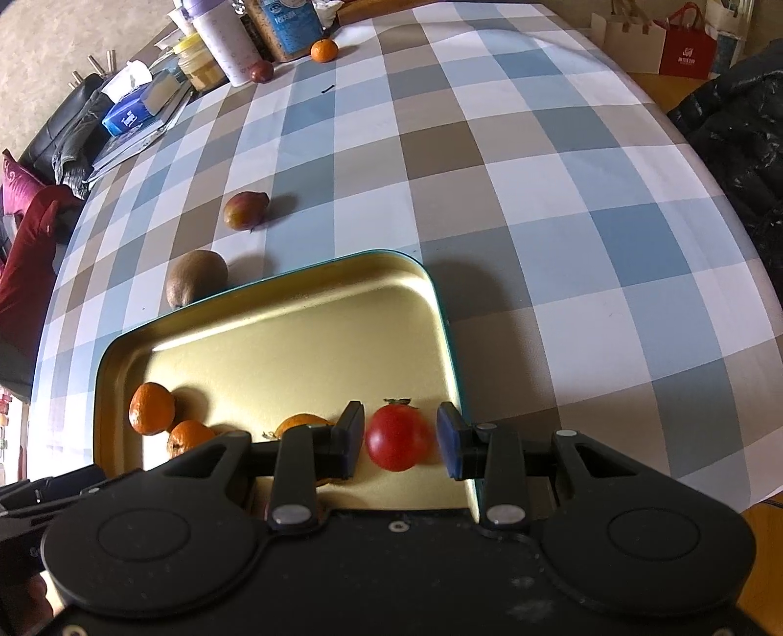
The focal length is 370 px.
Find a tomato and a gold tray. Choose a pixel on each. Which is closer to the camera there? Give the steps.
Tomato: pixel (399, 438), depth: about 18.1 cm
Gold tray: pixel (294, 299), depth: about 25.4 cm
Depths: 18.1 < 25.4
Answer: tomato
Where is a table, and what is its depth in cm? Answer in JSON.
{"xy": [539, 171], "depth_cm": 26.0}
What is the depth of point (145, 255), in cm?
34.8
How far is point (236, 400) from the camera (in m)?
0.244
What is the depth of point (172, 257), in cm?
32.9
